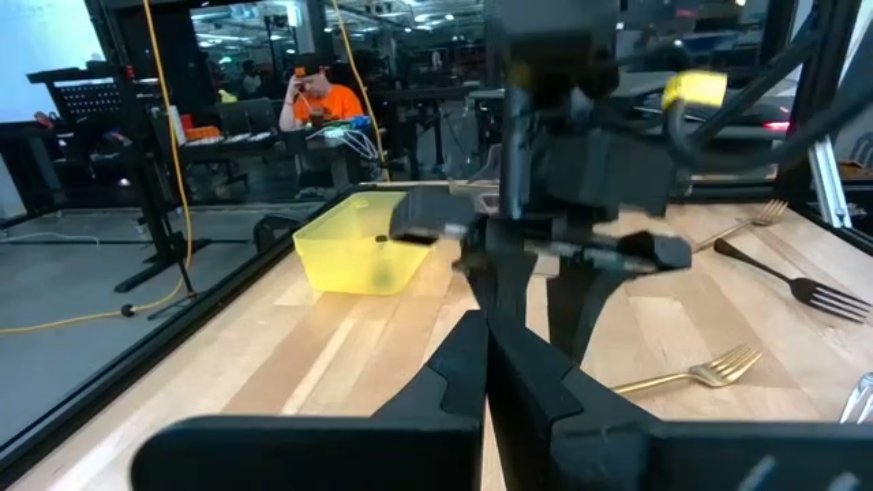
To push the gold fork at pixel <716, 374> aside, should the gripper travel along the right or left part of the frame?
right
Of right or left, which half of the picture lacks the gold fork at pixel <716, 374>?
left
